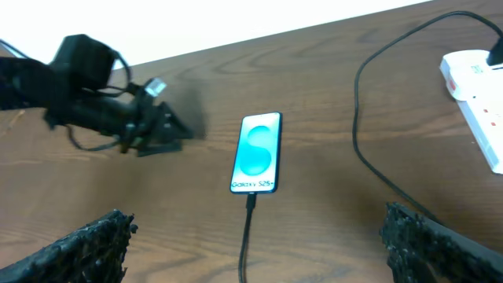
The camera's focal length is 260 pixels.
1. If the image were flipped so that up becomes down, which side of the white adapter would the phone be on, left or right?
left
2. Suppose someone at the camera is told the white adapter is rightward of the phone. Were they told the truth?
yes
